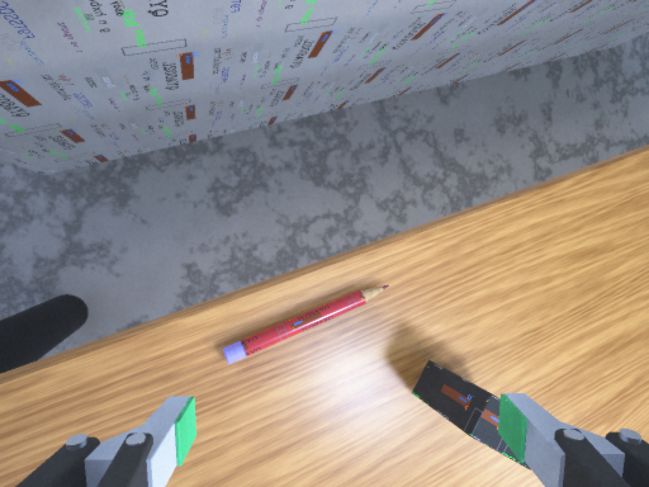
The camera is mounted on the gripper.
Operator: What's the distance from my viewpoint to the box seen at <463, 406>, in inches? Round it. Digits only.
Robot: 11
Operator: Measure the straight-line distance from the box seen at <463, 406> to the marker seen at <298, 324>. [inches] Round it. Digits only.
Robot: 5
Operator: How much farther away does the spot at <491, 350> sit than the marker seen at <298, 324>, in inches? Round it. Digits only.
Robot: 3
